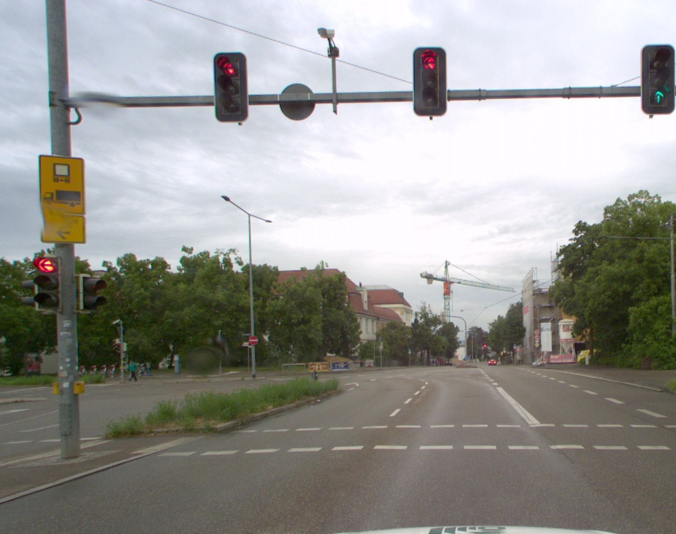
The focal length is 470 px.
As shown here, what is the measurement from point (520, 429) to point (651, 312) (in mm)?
29248

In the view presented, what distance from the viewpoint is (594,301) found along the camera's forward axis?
34111 millimetres

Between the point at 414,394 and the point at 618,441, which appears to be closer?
the point at 618,441

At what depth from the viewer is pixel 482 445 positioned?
697 centimetres

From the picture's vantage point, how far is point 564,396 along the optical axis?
1380 centimetres

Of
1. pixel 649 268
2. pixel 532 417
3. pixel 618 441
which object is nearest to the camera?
pixel 618 441

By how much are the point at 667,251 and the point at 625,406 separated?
2810 centimetres

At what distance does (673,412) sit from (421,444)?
7230 mm

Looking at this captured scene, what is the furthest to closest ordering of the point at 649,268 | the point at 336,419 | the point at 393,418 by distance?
the point at 649,268 → the point at 336,419 → the point at 393,418

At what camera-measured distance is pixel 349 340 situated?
62772mm

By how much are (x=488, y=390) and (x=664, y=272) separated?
2330 cm

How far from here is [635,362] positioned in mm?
31061

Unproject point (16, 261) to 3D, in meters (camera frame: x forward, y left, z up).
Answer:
(58.33, 31.00, -0.21)

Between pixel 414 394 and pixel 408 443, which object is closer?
pixel 408 443

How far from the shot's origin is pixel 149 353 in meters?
54.8

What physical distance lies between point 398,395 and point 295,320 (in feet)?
117

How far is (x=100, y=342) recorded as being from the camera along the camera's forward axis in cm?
5503

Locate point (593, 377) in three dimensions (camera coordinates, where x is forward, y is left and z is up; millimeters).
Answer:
(22945, -13911, -5783)

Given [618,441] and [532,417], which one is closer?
[618,441]

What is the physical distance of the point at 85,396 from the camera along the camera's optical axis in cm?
2693

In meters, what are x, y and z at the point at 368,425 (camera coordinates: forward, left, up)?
(9.71, -0.63, -3.26)

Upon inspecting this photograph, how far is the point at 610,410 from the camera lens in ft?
34.2

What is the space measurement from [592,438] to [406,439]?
10.6 ft
